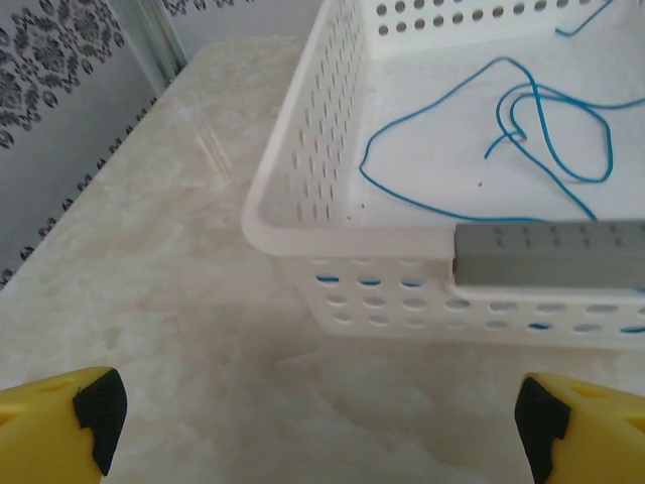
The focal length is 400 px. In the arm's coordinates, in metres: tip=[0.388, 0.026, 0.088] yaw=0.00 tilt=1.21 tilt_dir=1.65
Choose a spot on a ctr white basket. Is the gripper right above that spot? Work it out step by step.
Ctr white basket: at (368, 257)
Going straight down, the gripper lands at: (354, 469)
Offset right in the image ≈ 0.015 m
Offset up in the image ≈ 0.033 m
Image right, in the arm's axes = (cos(yaw), sin(yaw)) = (cos(0.00), sin(0.00)) = (1.000, 0.000)
Image up, in the arm's axes = (-sin(yaw), cos(yaw)) = (0.000, 1.000)
Move = offset right · image right + offset up · image up = 0.015 · (1.000, 0.000) + 0.033 · (0.000, 1.000) = (0.015, 0.033) m
Target = tip + move = (0.388, 0.026) + (0.015, 0.033) = (0.403, 0.059) m
Distance to move = √(0.015² + 0.033²) = 0.036 m
Lined up (within 0.02 m)? 0.036 ≥ 0.02, so no
